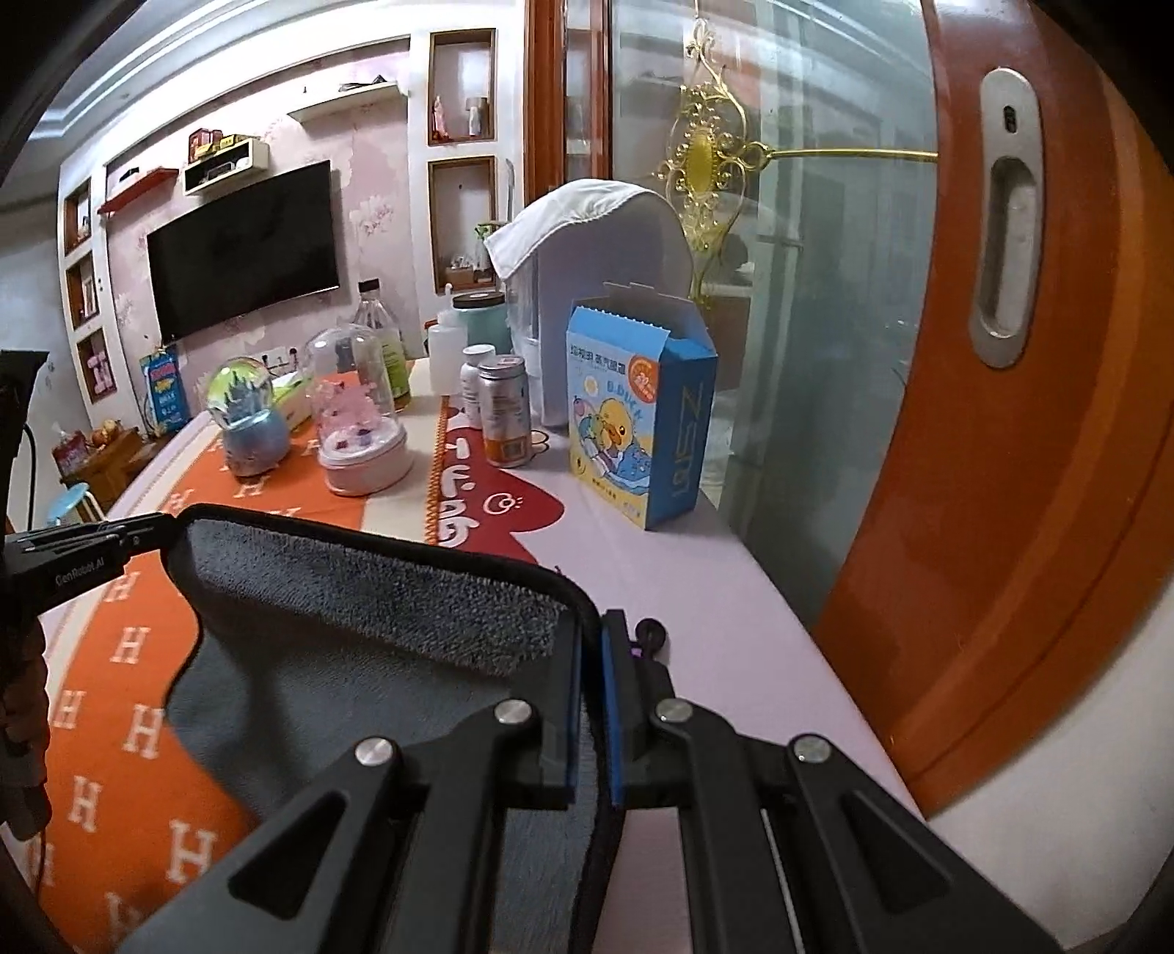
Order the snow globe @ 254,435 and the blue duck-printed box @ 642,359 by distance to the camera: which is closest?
the blue duck-printed box

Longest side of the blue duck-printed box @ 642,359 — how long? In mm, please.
208 mm

